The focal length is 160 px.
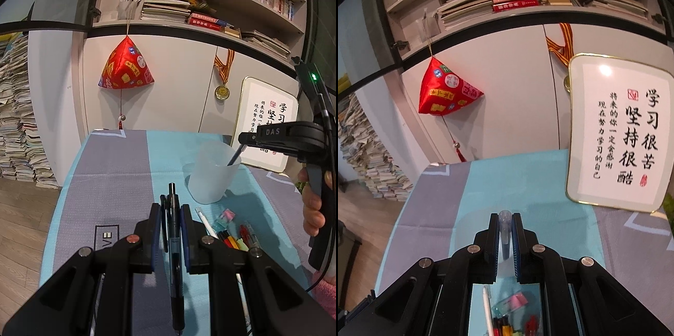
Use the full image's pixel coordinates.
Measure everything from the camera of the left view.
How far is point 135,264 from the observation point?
0.065 m

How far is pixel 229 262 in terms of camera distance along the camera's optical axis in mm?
61

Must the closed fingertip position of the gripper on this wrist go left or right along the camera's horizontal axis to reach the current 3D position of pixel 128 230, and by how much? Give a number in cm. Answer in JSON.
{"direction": "left", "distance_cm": 6.5}

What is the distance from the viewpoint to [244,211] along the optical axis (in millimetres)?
276

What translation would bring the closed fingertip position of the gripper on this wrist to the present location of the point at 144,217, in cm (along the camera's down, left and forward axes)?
(4.5, 4.2, 11.8)

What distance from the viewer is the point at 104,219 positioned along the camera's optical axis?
232 millimetres

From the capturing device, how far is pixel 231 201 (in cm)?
29.4

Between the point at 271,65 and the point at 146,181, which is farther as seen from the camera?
the point at 271,65

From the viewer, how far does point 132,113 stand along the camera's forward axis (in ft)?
2.061

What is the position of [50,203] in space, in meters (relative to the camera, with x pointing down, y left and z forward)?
(0.217, 0.729, 0.773)

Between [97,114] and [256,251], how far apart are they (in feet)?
2.301

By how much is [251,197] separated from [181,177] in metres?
0.160

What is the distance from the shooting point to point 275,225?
0.827ft

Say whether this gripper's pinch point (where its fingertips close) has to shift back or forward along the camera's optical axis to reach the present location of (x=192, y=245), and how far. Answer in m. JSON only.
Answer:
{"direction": "back", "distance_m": 0.052}

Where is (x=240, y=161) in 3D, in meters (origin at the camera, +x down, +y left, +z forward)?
(-0.010, -0.115, 0.234)

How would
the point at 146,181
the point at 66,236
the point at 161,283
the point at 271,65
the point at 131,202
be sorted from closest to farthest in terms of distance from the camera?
1. the point at 161,283
2. the point at 66,236
3. the point at 131,202
4. the point at 146,181
5. the point at 271,65

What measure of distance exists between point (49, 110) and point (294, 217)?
89.3 cm

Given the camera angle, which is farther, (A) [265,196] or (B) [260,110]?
(B) [260,110]

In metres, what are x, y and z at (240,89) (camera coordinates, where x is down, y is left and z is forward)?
(-0.347, -0.316, 0.587)

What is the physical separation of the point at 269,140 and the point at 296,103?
0.372 metres

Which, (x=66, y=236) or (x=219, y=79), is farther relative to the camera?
(x=219, y=79)

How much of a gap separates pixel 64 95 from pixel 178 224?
24.80 inches

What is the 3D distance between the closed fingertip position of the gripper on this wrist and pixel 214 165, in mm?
119

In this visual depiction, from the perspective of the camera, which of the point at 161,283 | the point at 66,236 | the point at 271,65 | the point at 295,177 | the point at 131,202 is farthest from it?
the point at 295,177

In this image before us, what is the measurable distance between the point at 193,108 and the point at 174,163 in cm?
38.4

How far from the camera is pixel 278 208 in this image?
0.287 metres

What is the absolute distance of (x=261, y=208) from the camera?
0.285 m
